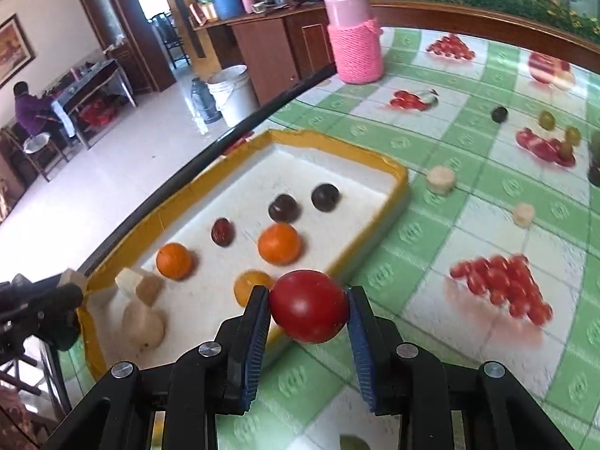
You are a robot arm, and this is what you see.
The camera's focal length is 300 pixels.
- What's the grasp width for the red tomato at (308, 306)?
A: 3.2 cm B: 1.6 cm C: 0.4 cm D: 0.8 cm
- A: 3.2 cm
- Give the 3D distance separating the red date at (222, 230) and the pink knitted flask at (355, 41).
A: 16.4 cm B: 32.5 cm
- B: 32.5 cm
